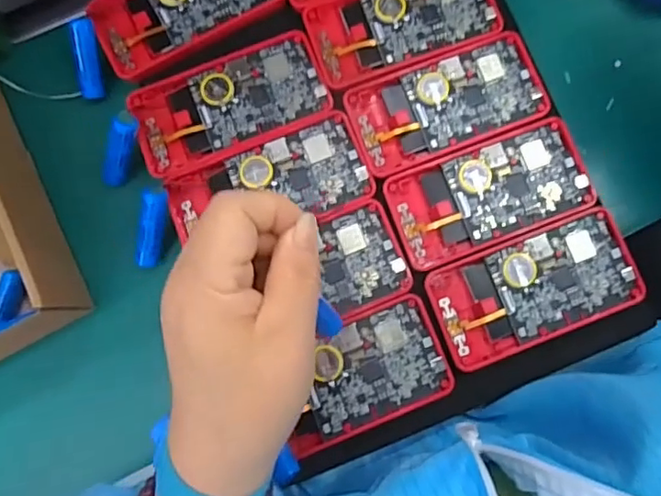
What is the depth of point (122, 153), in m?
0.353
